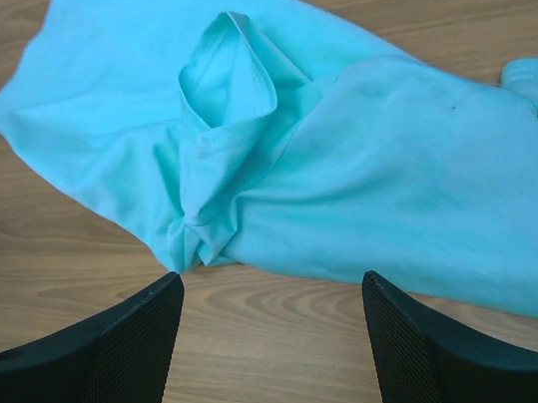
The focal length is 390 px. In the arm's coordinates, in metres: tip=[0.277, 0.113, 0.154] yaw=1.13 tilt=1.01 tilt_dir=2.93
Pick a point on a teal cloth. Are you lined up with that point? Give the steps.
Teal cloth: at (234, 124)
Going straight down, the gripper lands at: (339, 273)
Error right in the image: about -0.055 m
Error up in the image: about 0.095 m
Image right, in the arm's axes = (cos(yaw), sin(yaw)) = (cos(1.13), sin(1.13)) = (0.427, 0.904)
Image up, in the arm's axes = (-sin(yaw), cos(yaw)) = (-0.904, 0.427)
Move = error right * image right + error up * image up = -0.055 * (0.427, 0.904) + 0.095 * (-0.904, 0.427) = (-0.109, -0.009) m
Goal = tip + move = (0.277, 0.113) + (-0.109, -0.009) = (0.168, 0.104) m
Distance to move = sqrt((-0.109)^2 + (-0.009)^2) = 0.109 m
Lined up (within 0.02 m)? 0.109 >= 0.02, so no
